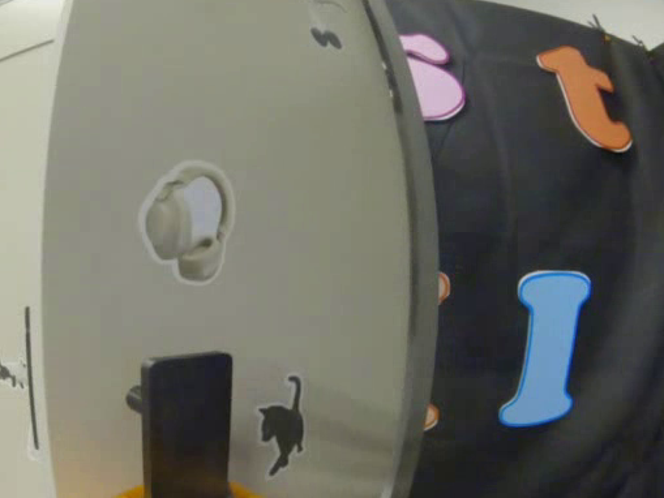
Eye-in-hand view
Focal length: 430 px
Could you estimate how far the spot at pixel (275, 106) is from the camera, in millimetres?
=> Roughly 182 mm
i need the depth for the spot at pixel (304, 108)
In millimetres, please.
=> Roughly 191 mm
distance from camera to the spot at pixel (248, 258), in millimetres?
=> Roughly 162 mm
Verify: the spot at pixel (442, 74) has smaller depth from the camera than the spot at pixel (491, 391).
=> No
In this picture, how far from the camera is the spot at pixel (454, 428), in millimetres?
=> Roughly 521 mm
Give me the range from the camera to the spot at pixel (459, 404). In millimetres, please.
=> Roughly 526 mm
